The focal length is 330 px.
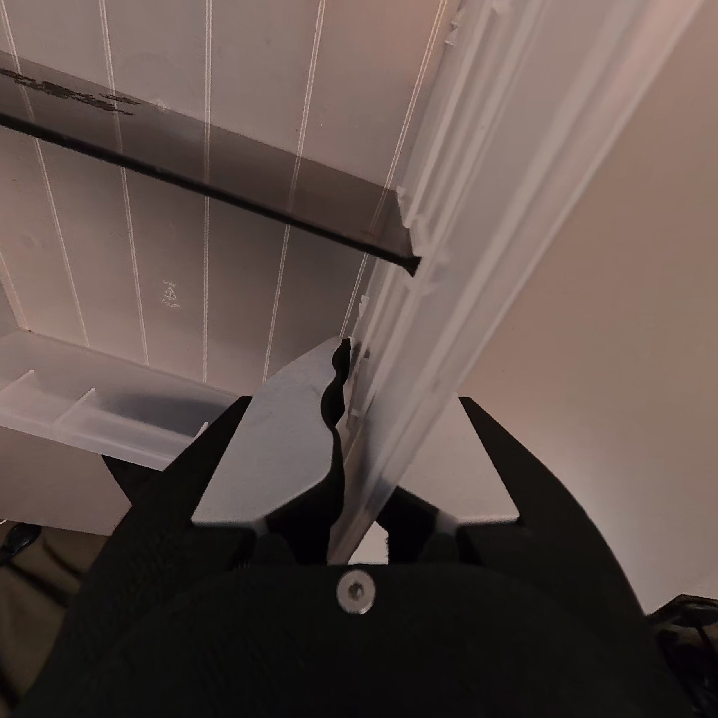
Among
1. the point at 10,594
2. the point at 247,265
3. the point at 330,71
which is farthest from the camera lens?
the point at 10,594

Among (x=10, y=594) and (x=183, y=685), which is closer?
(x=183, y=685)

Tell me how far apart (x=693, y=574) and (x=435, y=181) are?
352mm

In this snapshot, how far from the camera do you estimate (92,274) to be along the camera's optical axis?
0.168 metres

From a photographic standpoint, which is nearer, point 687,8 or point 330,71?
point 687,8

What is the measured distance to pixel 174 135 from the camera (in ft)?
0.388

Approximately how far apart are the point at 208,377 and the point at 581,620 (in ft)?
0.635

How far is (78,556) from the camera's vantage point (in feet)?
1.302

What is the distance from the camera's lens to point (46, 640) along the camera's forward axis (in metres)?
0.348

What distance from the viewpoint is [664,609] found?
1538mm

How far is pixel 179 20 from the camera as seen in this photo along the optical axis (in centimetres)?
10.8

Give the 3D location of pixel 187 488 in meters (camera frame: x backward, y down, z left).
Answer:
(-0.071, 0.028, 0.037)

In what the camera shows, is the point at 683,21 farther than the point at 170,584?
No

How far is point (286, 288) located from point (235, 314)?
0.109ft

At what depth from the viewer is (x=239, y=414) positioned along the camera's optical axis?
9.0 centimetres

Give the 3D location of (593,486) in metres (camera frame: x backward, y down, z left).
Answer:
(-0.206, 0.080, -0.148)

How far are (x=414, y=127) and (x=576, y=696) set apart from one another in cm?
14.4

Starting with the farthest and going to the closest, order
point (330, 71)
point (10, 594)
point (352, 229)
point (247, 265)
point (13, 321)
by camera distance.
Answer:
point (10, 594), point (13, 321), point (247, 265), point (330, 71), point (352, 229)

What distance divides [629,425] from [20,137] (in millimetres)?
311

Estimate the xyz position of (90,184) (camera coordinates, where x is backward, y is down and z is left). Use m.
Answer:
(-0.142, -0.075, 0.114)

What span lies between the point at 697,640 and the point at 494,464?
102.18 inches

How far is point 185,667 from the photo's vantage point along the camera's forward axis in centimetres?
4.3

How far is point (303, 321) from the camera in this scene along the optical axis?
0.542 ft
